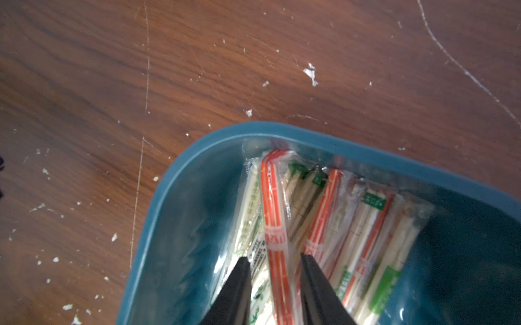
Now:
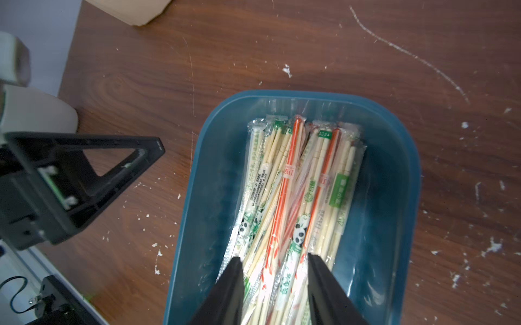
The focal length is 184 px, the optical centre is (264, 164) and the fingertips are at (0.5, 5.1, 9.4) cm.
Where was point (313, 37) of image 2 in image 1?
[356, 31]
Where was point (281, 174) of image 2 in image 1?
[295, 246]
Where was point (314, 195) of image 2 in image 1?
[346, 291]
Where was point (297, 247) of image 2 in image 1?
out of view
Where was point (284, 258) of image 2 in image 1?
out of view
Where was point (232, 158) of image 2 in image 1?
[213, 202]
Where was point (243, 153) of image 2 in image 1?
[233, 196]
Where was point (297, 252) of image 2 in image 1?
out of view
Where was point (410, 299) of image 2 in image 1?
out of view
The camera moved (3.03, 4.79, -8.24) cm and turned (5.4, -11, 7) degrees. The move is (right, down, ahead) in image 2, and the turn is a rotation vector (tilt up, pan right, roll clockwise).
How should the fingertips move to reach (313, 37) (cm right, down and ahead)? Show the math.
Match in image 1: (356, 31)
Lens distortion: small
Without the rotation = (356, 31) rotated by (-5.4, 11, -7) degrees = (379, 30)
Parallax in x = 379 - 313 = 66 px
Pixels from centre = 379 - 264 = 115 px
Depth = (focal length * move right - pixels from centre * move ahead) / parallax = (184 * 3.03 - 115 * (-8.24)) / 66 = (557.52 - (-947.6)) / 66 = 1505.12 / 66 = 22.8 cm
Right of the camera ≈ 6.0 cm
Down from the camera ≈ -14.7 cm
From the fingertips = (right, down, depth) - fingertips = (6.0, -14.7, 22.8) - (0.5, 5.1, 9.4) = (5.5, -19.8, 13.4) cm
If I closed now, would that point be between the fingertips? no
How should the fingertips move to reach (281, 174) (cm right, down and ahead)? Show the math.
Match in image 1: (295, 246)
Lens distortion: small
Without the rotation = (295, 246) rotated by (-5.4, 11, -7) degrees = (348, 266)
Parallax in y = 266 - 174 = 92 px
Pixels from centre = 266 - 164 = 102 px
Depth = (focal length * move down - pixels from centre * move ahead) / parallax = (184 * 4.79 - 102 * (-8.24)) / 92 = (881.36 - (-840.48)) / 92 = 1721.84 / 92 = 18.7 cm
Right of the camera = (x - centre x) * depth / focal length = (281 - 264) * 18.7 / 184 = 1.7 cm
Down from the camera = (y - centre y) * depth / focal length = (174 - 164) * 18.7 / 184 = 1.0 cm
From the fingertips = (right, down, depth) - fingertips = (1.7, 1.0, 18.7) - (0.5, 5.1, 9.4) = (1.2, -4.1, 9.3) cm
If I closed now, would that point be between the fingertips? no
